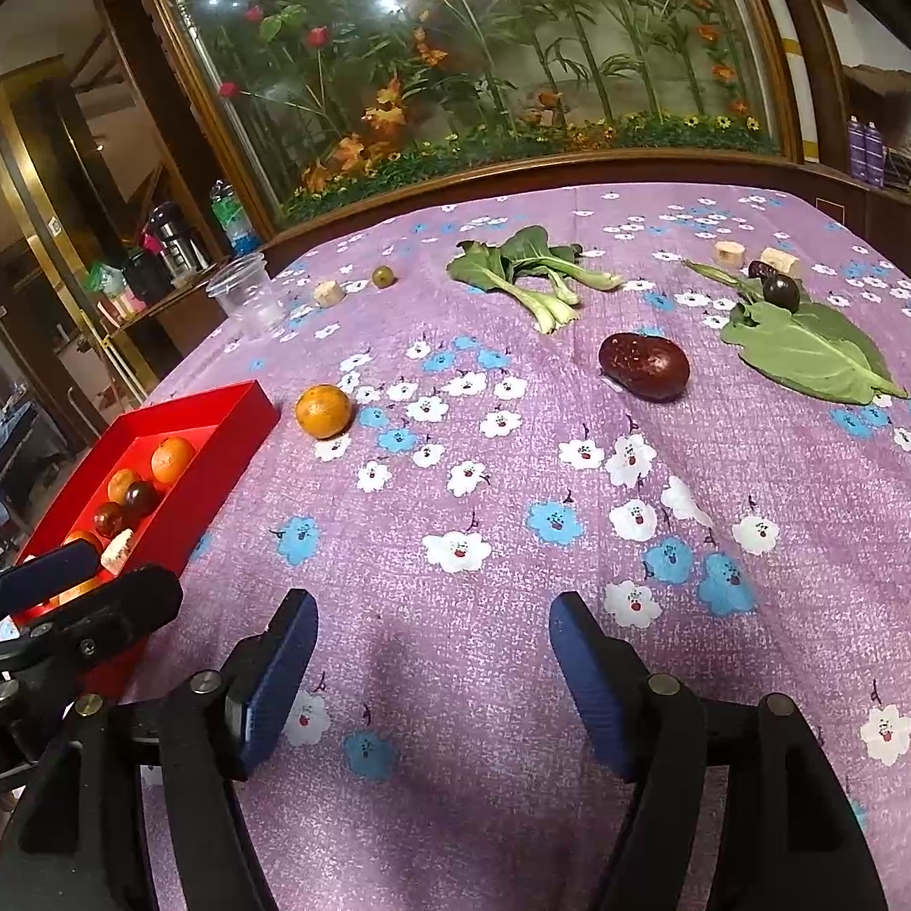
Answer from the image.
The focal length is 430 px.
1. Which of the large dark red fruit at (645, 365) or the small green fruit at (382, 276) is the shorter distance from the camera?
large dark red fruit
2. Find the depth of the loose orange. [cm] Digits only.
23.9
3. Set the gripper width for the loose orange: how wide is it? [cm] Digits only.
3.6
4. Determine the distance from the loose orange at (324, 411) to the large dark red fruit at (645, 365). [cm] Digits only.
17.3
